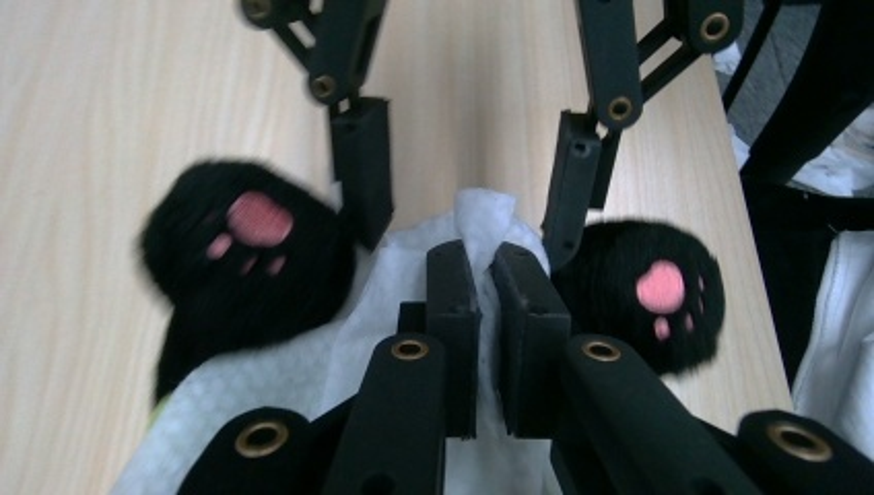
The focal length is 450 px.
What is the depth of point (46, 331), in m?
0.231
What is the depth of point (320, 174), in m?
0.247
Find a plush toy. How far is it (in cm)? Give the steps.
Pixel: (637, 283)
Endpoints: (580, 252), (719, 329)
Apparent span = sqrt((719 - 580)**2 + (329 - 252)**2) = 159 px
Physical span ~ 3.9 cm
Distance from the camera = focal length * physical span / apparent span = 450 * 3.9 / 159 = 11.0 cm
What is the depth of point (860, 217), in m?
0.373
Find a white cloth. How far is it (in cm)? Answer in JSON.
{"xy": [244, 382], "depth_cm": 8.3}
